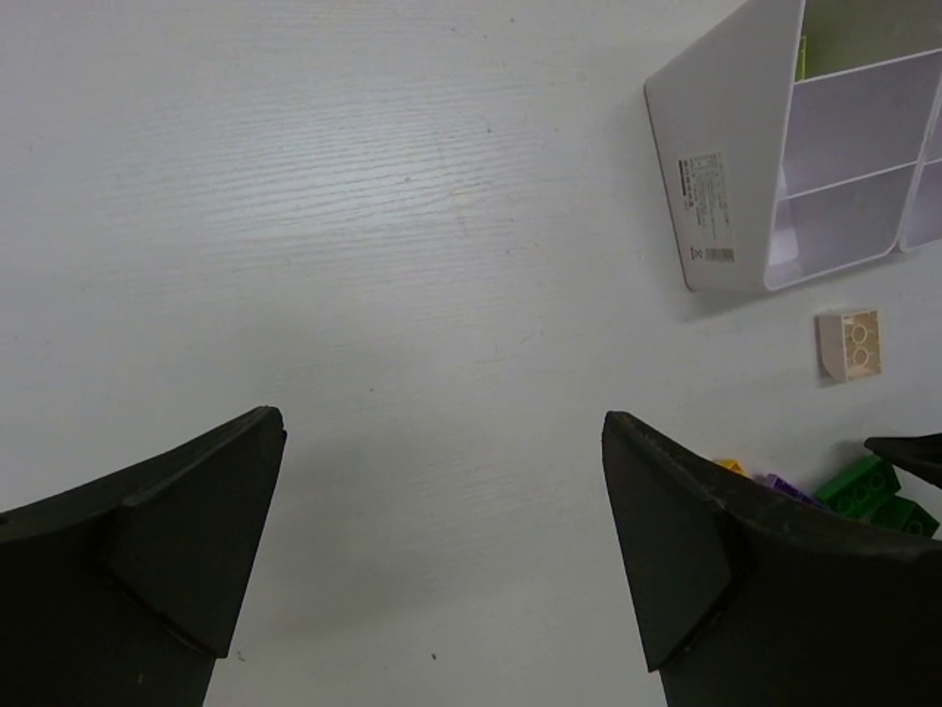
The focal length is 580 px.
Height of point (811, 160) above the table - 3.8 centimeters
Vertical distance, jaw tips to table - 19.8 centimeters
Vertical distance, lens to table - 34.2 centimeters
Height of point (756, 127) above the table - 9.2 centimeters
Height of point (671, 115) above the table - 2.6 centimeters
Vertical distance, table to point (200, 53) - 0.0 centimeters
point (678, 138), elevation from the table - 2.8 centimeters
